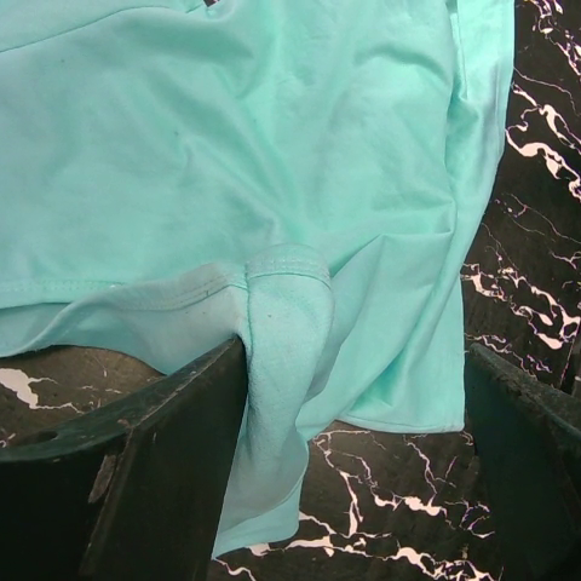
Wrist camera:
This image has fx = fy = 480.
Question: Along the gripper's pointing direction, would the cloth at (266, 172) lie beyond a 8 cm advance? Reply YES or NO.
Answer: YES

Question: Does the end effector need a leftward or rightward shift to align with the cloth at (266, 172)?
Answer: My answer: left.

